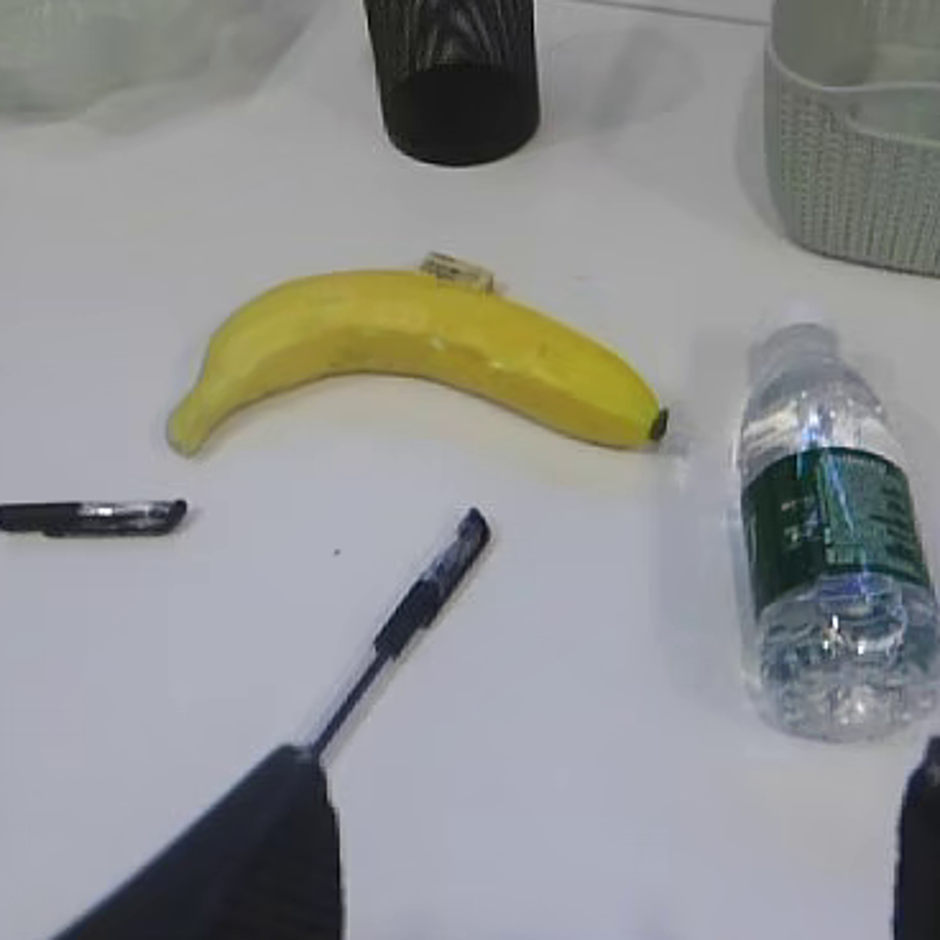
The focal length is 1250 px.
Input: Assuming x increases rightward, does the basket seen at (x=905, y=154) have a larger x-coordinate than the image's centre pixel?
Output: Yes.
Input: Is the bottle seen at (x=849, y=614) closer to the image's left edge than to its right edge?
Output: No.
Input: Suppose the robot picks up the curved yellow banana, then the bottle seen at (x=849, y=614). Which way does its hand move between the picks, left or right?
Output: Right.
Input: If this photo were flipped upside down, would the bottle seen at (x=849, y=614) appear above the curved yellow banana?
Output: Yes.
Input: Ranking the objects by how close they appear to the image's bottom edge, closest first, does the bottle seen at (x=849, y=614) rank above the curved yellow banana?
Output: Yes.
